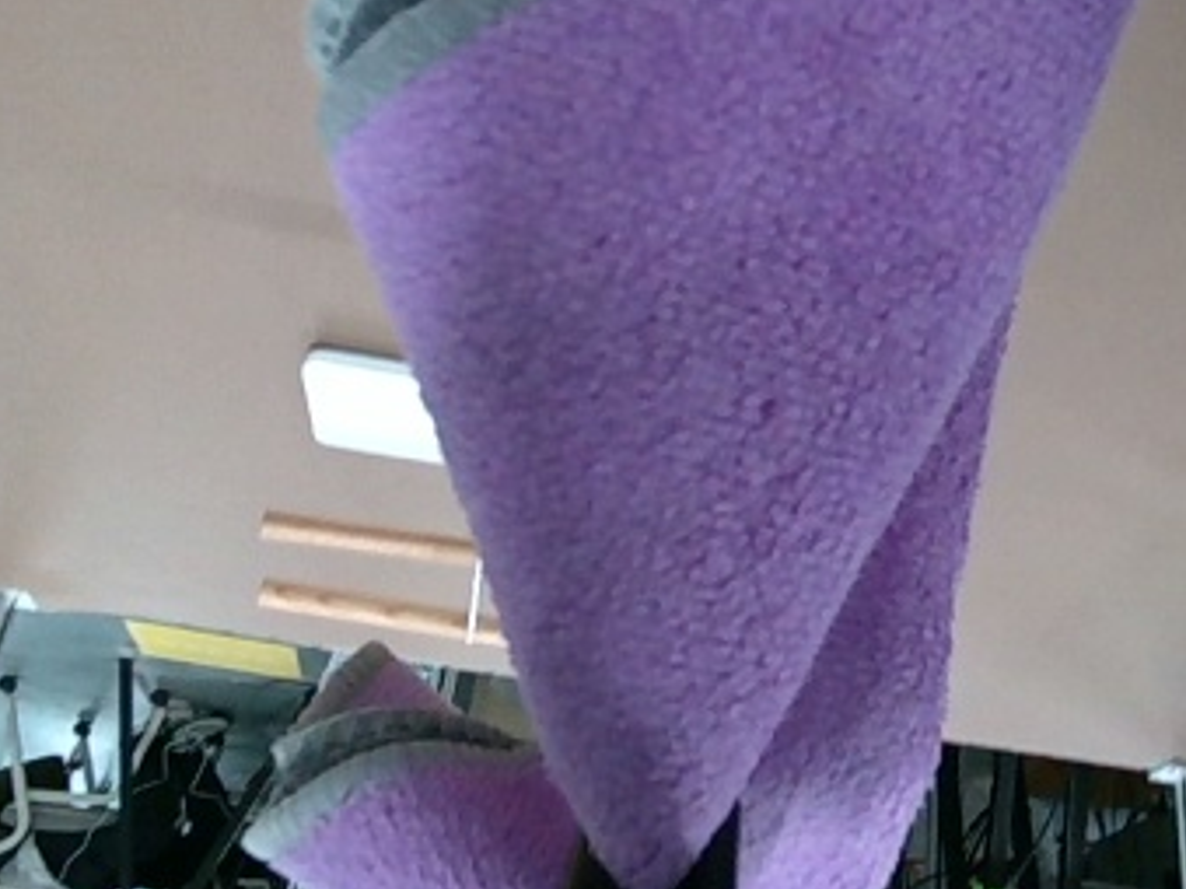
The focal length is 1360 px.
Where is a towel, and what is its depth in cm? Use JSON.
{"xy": [718, 47], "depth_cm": 11.3}
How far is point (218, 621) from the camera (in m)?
1.199
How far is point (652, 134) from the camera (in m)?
0.114
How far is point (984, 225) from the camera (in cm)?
12.6
